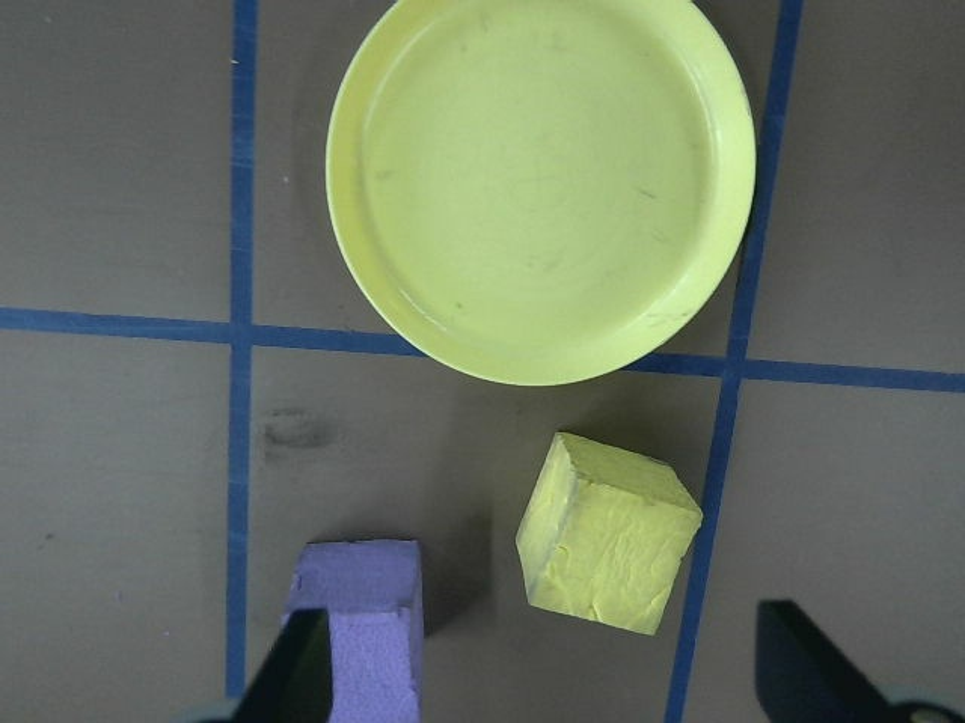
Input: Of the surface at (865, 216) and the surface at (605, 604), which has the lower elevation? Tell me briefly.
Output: The surface at (865, 216) is lower.
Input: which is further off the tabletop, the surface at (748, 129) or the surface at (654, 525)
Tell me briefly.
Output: The surface at (654, 525) is higher.
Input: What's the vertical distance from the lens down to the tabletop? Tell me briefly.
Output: The camera is at 32.6 cm.
